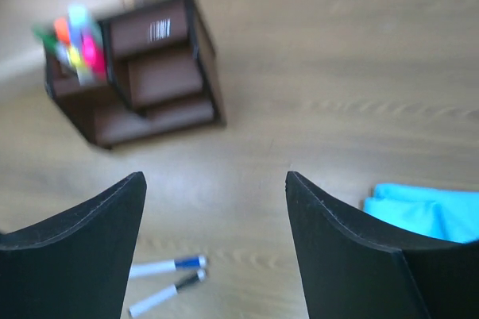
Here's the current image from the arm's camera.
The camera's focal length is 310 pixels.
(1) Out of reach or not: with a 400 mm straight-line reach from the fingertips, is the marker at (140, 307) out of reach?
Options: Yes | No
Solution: No
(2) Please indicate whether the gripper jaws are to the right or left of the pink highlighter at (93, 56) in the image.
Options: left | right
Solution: right
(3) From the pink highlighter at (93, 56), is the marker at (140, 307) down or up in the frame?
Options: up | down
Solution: down
